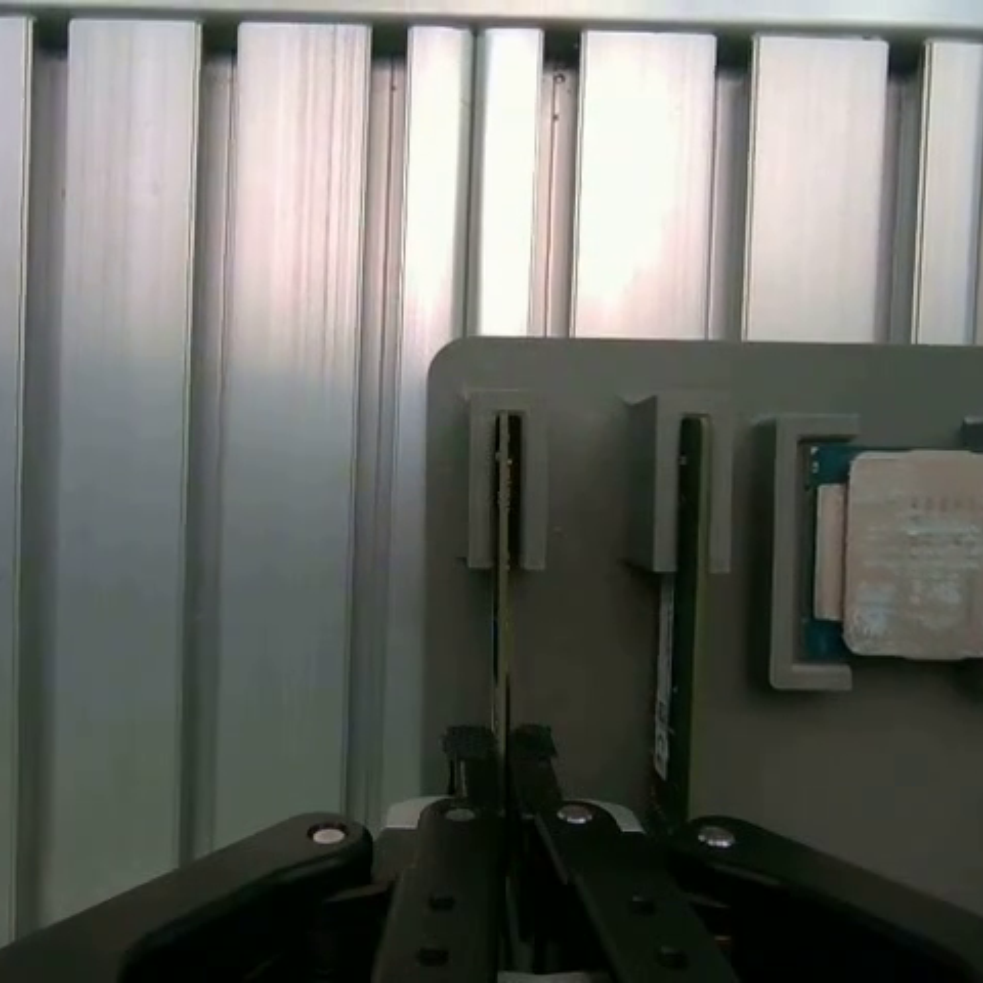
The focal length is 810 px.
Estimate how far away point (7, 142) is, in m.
0.189
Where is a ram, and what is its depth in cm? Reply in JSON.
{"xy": [502, 594], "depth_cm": 16.1}
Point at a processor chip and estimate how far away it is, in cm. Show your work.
Location: (936, 551)
Edges: (938, 660), (947, 451)
Span in pixels = sqrt((947 - 938)**2 + (660 - 451)**2) = 209 px
Physical span ~ 4.4 cm
Distance from the camera = focal length * physical span / span in pixels = 810 * 4.4 / 209 = 17.1 cm
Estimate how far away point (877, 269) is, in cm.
18.6
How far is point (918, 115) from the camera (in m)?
0.187
